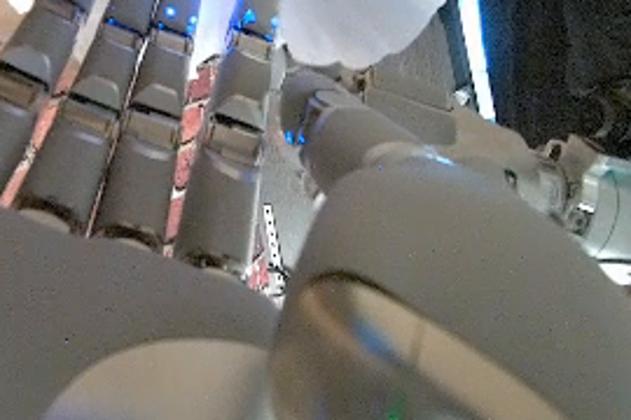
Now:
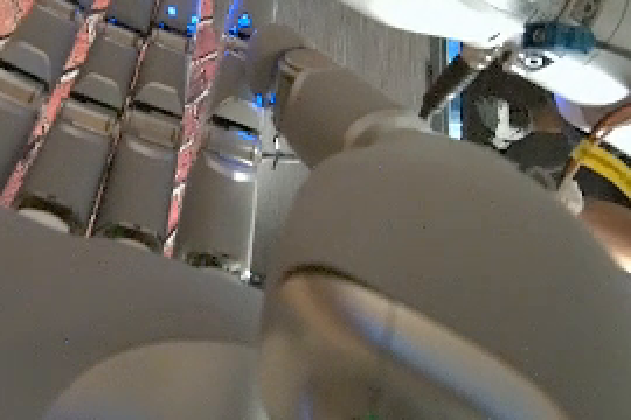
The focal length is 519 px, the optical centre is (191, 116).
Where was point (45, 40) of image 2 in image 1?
on the gripper
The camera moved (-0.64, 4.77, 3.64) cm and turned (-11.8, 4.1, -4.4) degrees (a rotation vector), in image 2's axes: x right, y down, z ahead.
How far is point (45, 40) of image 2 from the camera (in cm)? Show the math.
Match in image 1: it moves with the camera, so can't triangulate
Estimated depth ≈ 11.2 cm
